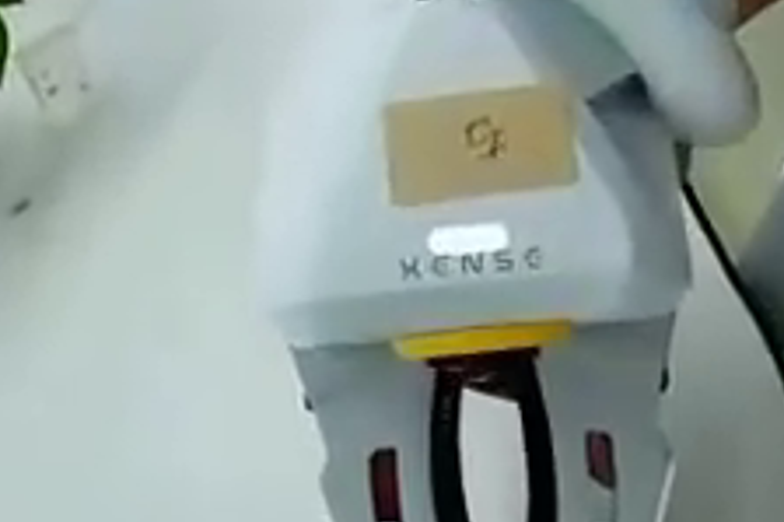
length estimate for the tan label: 2.5 centimeters.
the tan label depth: 9.5 centimeters.
